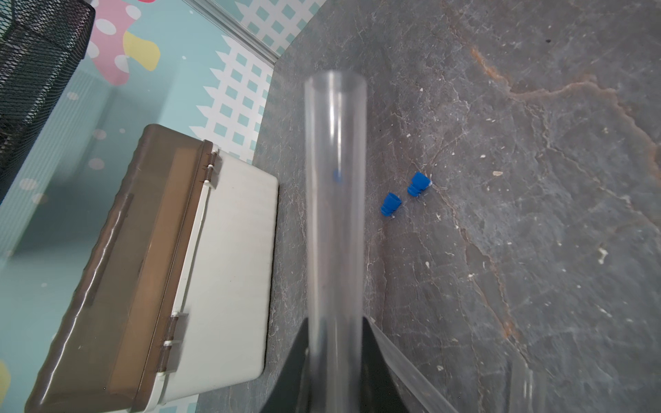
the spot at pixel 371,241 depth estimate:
0.26 meters.
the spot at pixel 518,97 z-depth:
0.19 meters.
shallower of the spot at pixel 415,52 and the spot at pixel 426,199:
The spot at pixel 426,199.
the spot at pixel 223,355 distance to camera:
0.29 meters.
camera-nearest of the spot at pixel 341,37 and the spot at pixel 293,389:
The spot at pixel 293,389.
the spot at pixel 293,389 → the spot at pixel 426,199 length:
0.19 meters.
